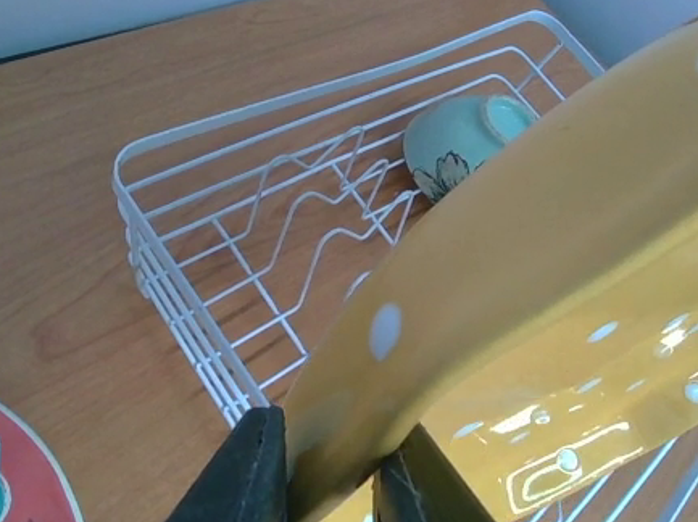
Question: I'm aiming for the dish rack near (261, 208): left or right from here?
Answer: To grasp the dish rack near (261, 208), the jaws have to slide left.

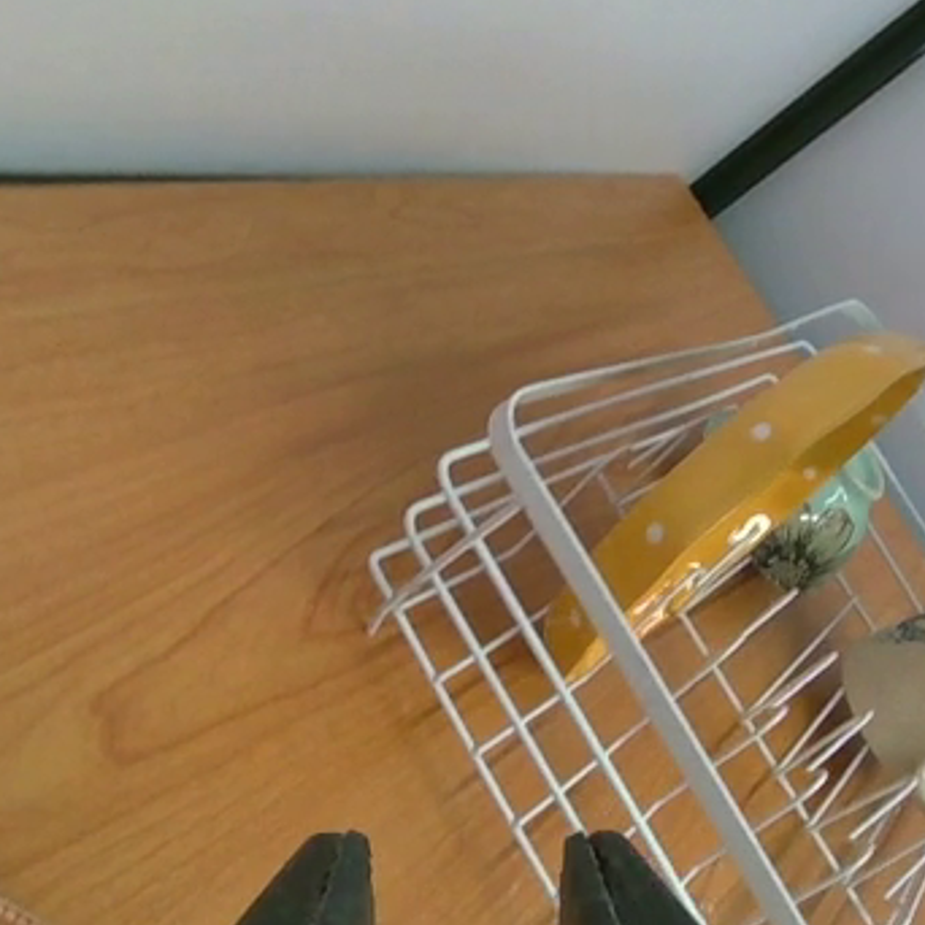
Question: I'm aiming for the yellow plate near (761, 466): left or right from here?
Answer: To grasp the yellow plate near (761, 466), the jaws have to slide right.

